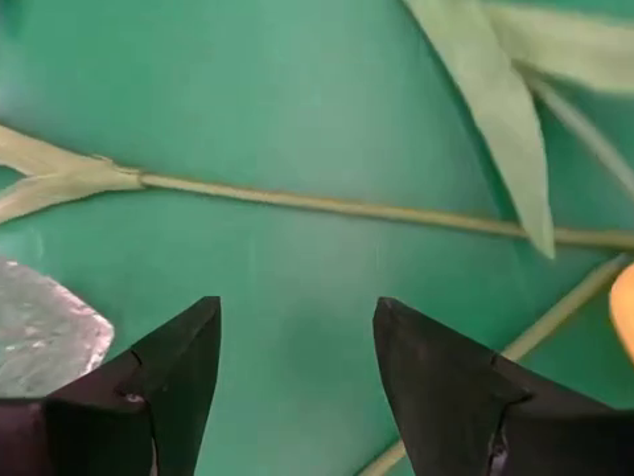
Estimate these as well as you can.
Break down the path from the hand to the leaf at (452, 20) into its three gripper-frame parts. Report lengths in cm. Roughly is fine. Count right and up and forward as positive.
Answer: (5, 7, 4)
Break down the path from the hand to the thin pale-green stem at (602, 275) into its three gripper-frame parts. Report lengths in cm. Roughly is fine. Count right and up and forward as positive.
Answer: (8, 1, 1)
